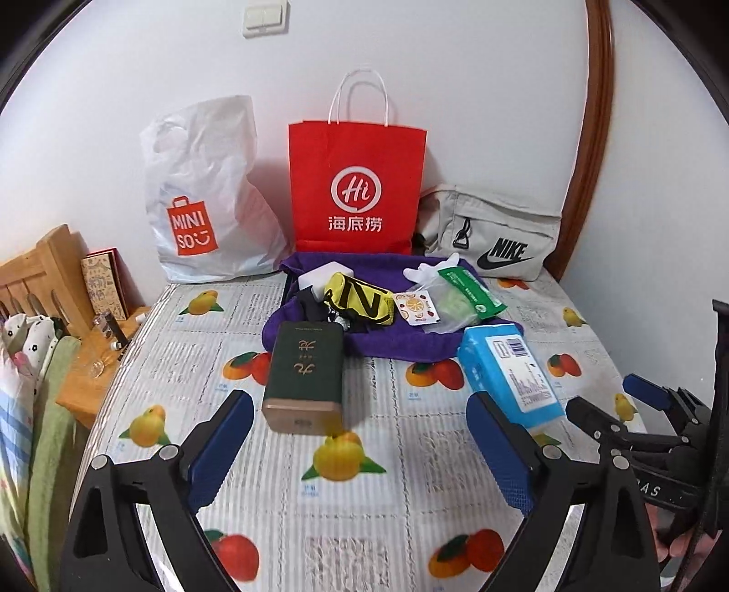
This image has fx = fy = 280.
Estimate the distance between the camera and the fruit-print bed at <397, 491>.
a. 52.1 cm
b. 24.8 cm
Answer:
b.
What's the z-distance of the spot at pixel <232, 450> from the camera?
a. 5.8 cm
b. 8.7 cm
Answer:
b.
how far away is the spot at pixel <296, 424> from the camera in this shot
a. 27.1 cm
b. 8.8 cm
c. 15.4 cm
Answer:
a.
